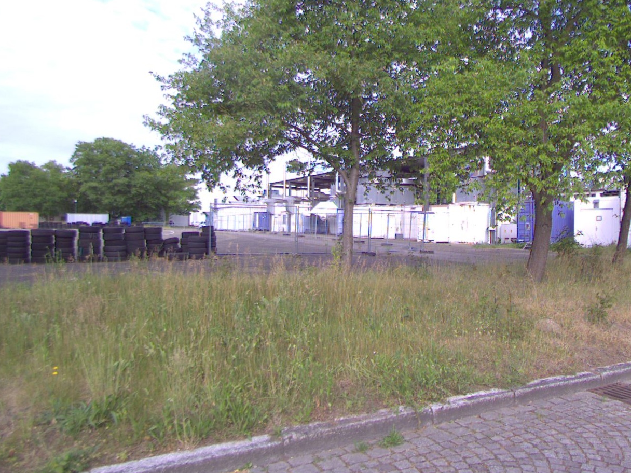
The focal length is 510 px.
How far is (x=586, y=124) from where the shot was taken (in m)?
7.81

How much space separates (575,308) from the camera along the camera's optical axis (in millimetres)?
6946

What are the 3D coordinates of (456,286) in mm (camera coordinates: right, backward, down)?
(2254, -7959, 767)

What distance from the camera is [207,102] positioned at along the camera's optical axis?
9.74m

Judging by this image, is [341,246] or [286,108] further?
[341,246]

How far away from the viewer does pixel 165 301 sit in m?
6.44

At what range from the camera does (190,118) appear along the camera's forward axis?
32.0 feet

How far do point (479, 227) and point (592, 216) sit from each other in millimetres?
8843

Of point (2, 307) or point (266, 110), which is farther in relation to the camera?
point (266, 110)

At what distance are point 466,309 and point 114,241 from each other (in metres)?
14.0

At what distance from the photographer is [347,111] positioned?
9848 millimetres

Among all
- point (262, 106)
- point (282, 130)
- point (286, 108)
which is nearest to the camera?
point (286, 108)

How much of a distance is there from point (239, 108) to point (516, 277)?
19.4ft

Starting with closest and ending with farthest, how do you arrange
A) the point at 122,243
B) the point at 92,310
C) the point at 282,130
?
the point at 92,310, the point at 282,130, the point at 122,243

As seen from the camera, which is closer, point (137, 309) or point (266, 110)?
point (137, 309)

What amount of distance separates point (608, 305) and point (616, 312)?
0.47 m

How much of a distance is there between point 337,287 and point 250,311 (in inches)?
57.5

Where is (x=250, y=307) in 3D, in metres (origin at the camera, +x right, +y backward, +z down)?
(-0.73, -5.98, 0.78)

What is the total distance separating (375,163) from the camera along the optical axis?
10632mm

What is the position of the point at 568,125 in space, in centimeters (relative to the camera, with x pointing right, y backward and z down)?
(404, -776, -170)

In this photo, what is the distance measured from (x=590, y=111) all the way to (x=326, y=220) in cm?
5266

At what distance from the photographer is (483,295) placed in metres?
7.68

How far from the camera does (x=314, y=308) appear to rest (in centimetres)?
583
